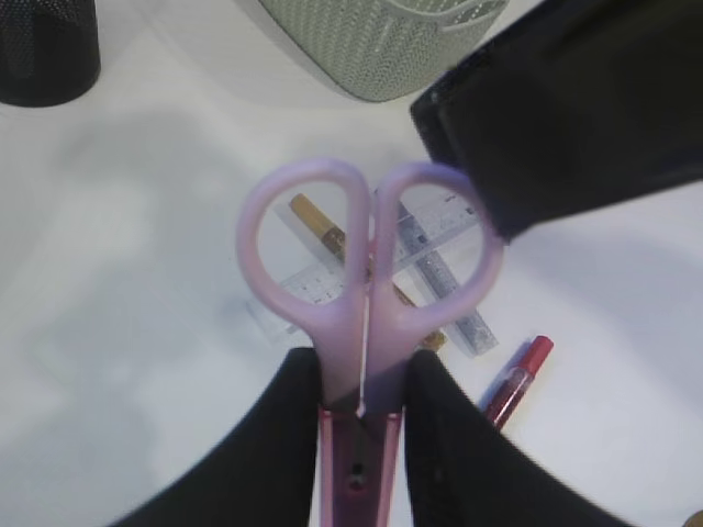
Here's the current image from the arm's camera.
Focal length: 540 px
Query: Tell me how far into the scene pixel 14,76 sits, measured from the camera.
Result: 30 centimetres
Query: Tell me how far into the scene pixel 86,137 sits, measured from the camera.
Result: 31 centimetres
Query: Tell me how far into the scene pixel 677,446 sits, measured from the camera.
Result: 33 centimetres
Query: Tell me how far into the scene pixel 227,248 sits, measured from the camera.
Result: 31 centimetres
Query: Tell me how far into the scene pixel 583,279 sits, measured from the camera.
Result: 38 centimetres
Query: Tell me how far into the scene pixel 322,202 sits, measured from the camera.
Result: 34 centimetres
